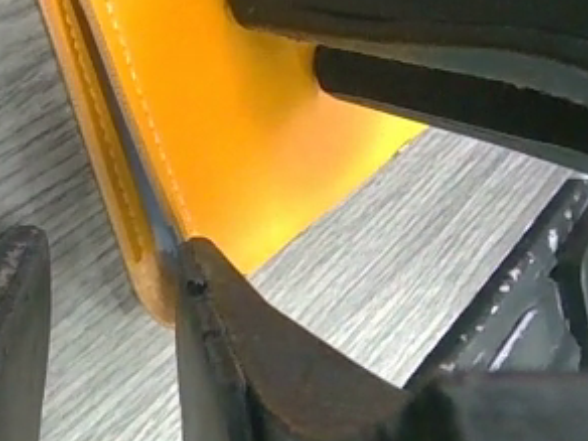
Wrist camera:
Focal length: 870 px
> how far away is the surface at <133, 13> from the camera in this shot
A: 9.8 cm B: 4.3 cm C: 6.5 cm D: 14.7 cm
D
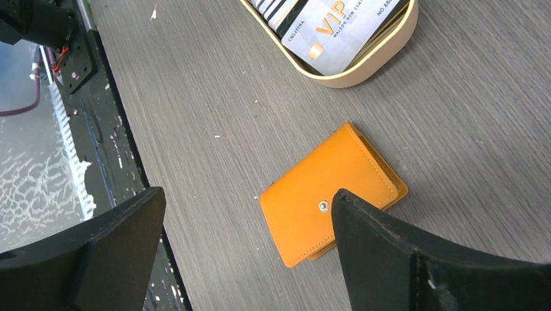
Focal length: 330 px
> how far away is the surface at <28, 205> from the camera in this shot
A: 88.9 cm B: 152.8 cm C: 30.1 cm D: 51.7 cm
D
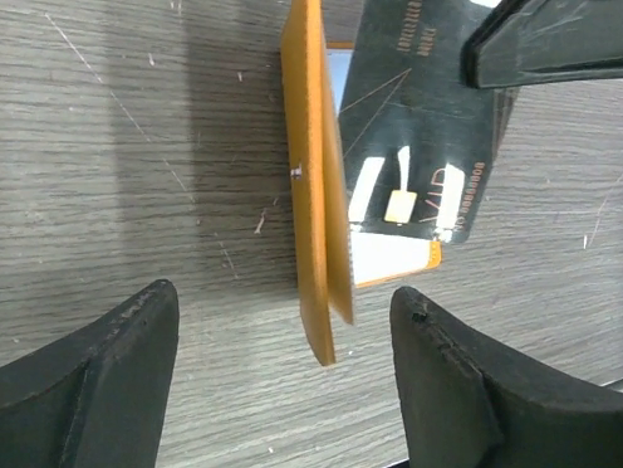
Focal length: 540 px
> how far away is the surface at <534, 98> from the camera in this shot
A: 31.3 cm B: 17.6 cm C: 55.5 cm
A
